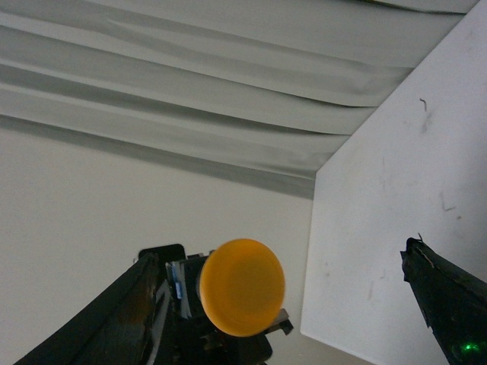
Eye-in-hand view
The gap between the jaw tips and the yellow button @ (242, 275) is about 2.5 centimetres.
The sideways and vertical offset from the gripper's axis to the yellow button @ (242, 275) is 0.9 centimetres left and 2.1 centimetres down.
